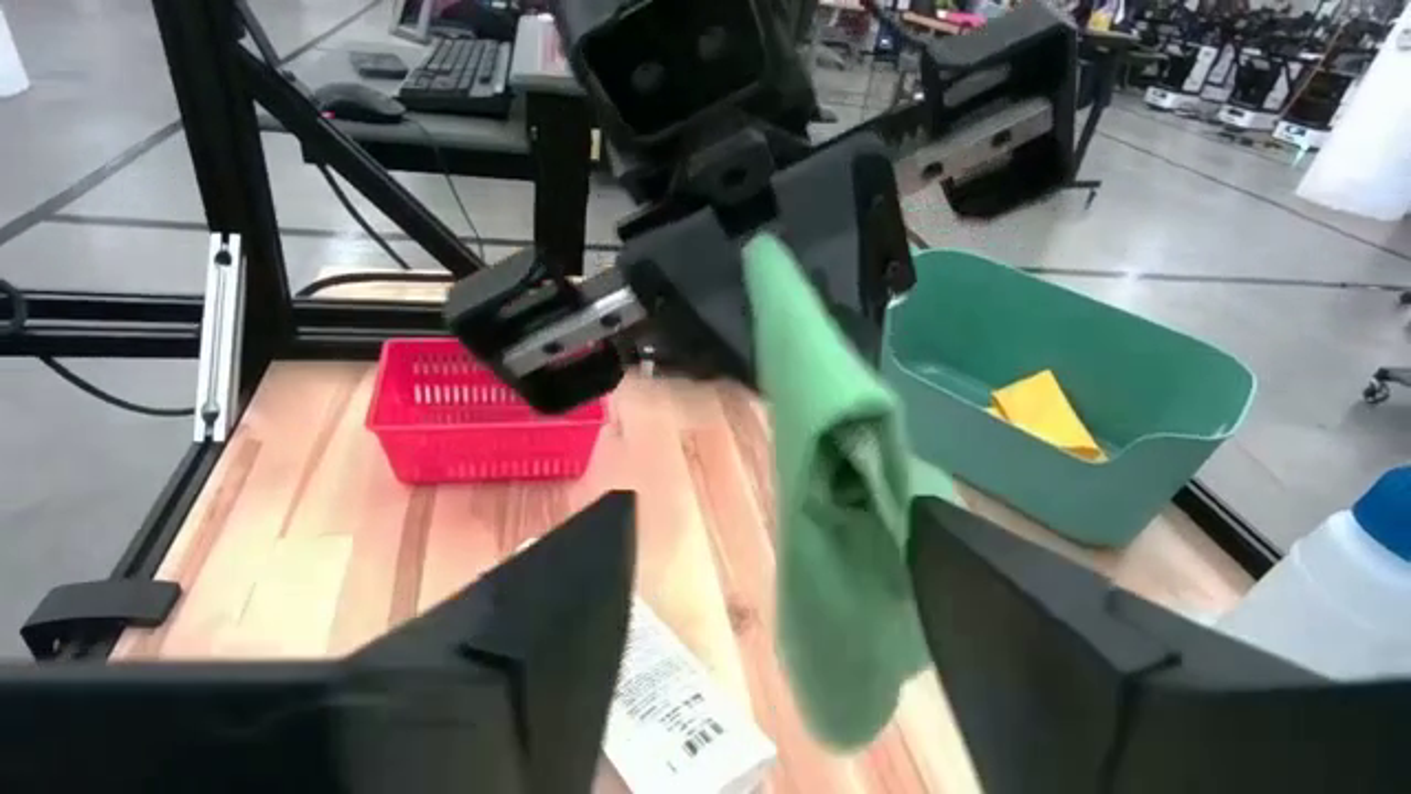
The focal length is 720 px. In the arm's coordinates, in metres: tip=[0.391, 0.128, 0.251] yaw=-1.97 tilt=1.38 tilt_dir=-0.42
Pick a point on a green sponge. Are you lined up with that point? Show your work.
Green sponge: at (838, 477)
Going straight down, the gripper lands: below the picture
Error right in the picture ~ 0.015 m
Error up in the picture ~ 0.024 m
Picture right, in the arm's axes = (cos(yaw), sin(yaw)) = (cos(-1.97), sin(-1.97)) = (-0.389, -0.921)
Picture up, in the arm's axes = (-sin(yaw), cos(yaw)) = (0.921, -0.389)
Move = error right * picture right + error up * picture up = 0.015 * (-0.389, -0.921) + 0.024 * (0.921, -0.389) = (0.016, -0.023) m
Target = tip + move = (0.391, 0.128) + (0.016, -0.023) = (0.407, 0.105) m
Length of the move = sqrt(0.016**2 + (-0.023)**2) = 0.028 m
Lined up (within 0.02 m)? 0.028 >= 0.02, so no
